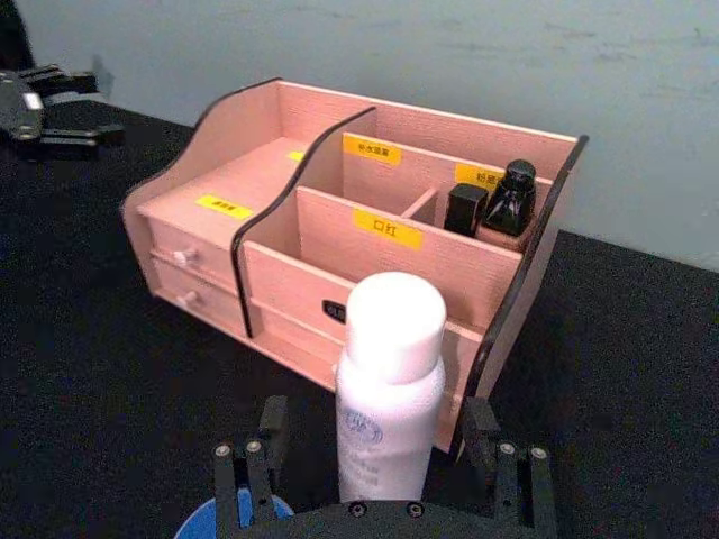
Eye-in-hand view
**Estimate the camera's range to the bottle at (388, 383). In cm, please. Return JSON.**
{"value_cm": 15.8}

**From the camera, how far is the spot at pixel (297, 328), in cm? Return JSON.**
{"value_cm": 30.3}

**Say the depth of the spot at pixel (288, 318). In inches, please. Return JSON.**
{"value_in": 11.6}

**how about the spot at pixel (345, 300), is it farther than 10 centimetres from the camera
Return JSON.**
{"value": true}

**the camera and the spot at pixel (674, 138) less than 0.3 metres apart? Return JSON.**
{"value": false}

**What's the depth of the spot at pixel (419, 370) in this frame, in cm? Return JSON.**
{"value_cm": 15.5}

